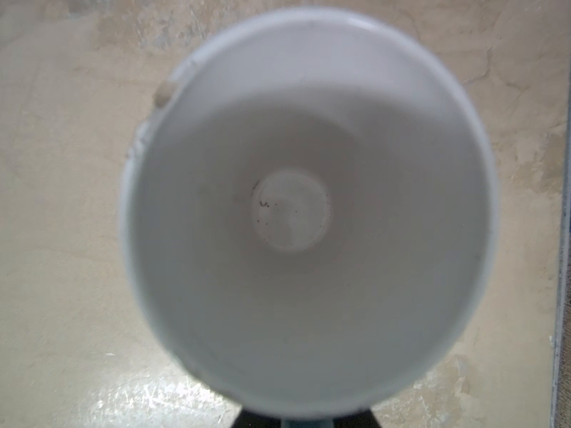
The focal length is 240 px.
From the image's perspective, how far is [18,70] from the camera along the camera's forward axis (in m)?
0.149

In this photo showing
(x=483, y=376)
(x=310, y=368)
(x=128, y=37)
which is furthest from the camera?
(x=483, y=376)

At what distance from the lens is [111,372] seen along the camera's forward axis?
165mm

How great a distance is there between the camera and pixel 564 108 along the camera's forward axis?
0.508 ft

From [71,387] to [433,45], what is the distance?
0.312 metres

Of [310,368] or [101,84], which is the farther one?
[101,84]

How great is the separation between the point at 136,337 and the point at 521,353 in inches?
10.83

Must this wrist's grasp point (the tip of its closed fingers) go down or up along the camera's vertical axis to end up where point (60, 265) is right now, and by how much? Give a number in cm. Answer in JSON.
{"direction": "up", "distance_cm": 2.0}

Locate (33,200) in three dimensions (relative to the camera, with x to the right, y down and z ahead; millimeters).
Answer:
(-148, -8, 155)

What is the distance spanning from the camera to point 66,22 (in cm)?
14.7

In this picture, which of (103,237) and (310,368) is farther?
(103,237)

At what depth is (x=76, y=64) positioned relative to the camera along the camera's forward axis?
0.489 ft

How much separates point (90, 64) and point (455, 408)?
0.326 meters

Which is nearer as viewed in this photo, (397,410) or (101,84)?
(101,84)

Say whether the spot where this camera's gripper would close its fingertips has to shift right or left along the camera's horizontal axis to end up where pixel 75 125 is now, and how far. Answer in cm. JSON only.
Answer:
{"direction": "left", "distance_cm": 12.9}

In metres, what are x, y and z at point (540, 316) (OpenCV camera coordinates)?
(0.193, 0.073, 0.168)

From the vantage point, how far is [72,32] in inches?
5.81

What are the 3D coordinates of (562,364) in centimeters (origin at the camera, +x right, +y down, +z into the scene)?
(22.9, 11.7, 18.2)

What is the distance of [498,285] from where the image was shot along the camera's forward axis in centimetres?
16.5

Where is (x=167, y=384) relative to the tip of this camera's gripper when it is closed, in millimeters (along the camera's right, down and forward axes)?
(-83, 55, 72)

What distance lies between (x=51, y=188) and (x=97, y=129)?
0.043m

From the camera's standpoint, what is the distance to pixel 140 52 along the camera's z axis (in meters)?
0.149

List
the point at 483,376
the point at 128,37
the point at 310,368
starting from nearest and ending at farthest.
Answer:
the point at 310,368
the point at 128,37
the point at 483,376

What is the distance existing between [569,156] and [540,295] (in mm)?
98

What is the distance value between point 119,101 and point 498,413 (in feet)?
1.096

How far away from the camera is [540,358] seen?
0.560ft

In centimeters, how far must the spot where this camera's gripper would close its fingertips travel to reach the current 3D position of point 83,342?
15.2
